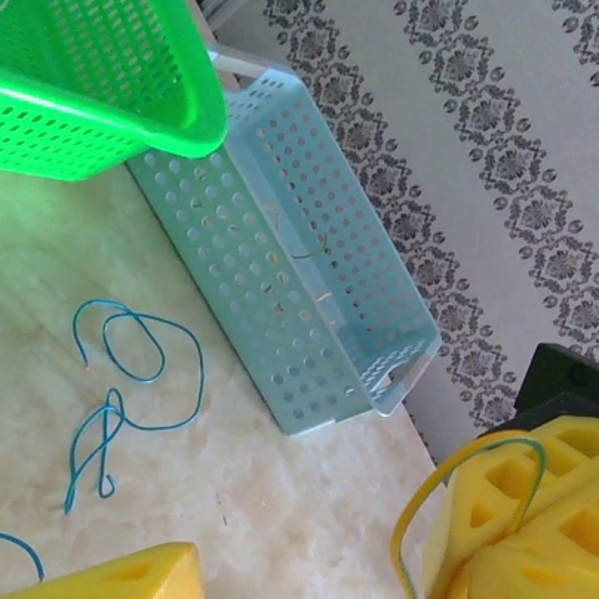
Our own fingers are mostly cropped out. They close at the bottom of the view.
The gripper's remaining advance to be level with the blue basket seen at column 306, row 304 is 29.9 centimetres.
You point straight at the green basket seen at column 60, row 58 after moving 18.6 centimetres left and 8.4 centimetres up.
Measured against the claw, the blue basket seen at column 306, row 304 lies left.
The green basket seen at column 60, row 58 is at a depth of 38.8 centimetres.
